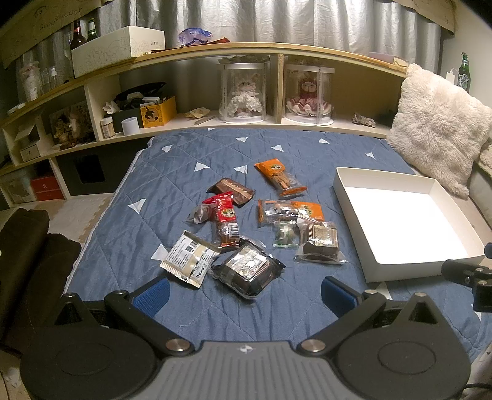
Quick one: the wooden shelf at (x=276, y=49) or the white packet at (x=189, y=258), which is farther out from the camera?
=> The wooden shelf
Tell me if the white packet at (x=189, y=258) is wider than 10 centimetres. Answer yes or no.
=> No
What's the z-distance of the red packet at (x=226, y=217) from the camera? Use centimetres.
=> 40 centimetres
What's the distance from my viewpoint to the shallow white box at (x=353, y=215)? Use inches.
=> 15 inches
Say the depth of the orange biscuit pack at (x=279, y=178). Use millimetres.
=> 491 millimetres
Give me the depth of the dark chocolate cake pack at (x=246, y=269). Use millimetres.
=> 317 millimetres
